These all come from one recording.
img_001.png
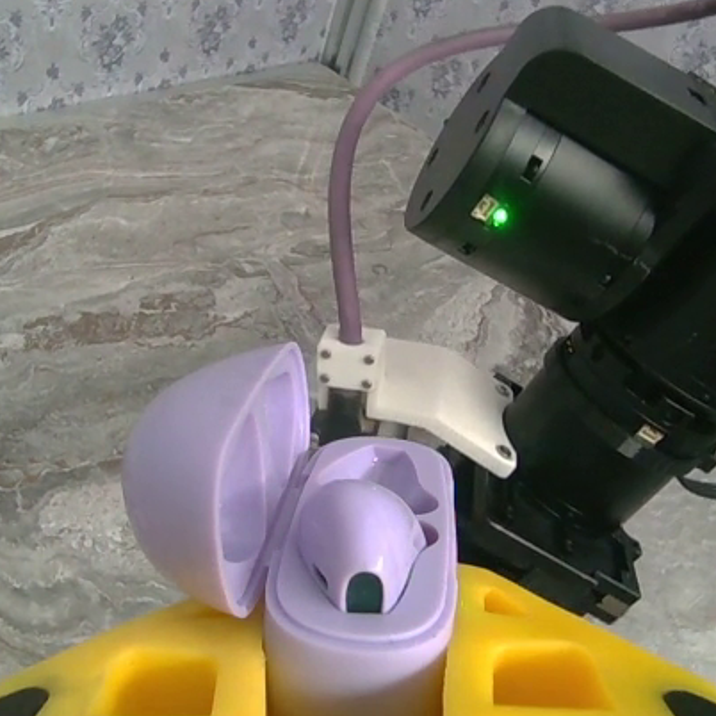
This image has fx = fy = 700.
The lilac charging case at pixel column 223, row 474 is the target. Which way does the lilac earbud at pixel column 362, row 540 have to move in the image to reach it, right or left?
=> left
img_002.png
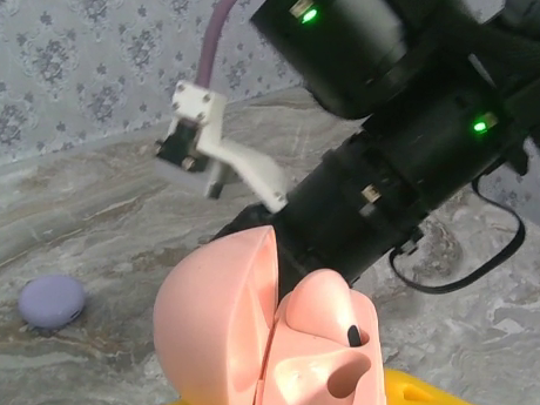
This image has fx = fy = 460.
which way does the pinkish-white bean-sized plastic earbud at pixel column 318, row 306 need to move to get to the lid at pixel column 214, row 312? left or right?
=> left
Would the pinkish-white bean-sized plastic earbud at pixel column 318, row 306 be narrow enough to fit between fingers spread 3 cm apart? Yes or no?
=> yes
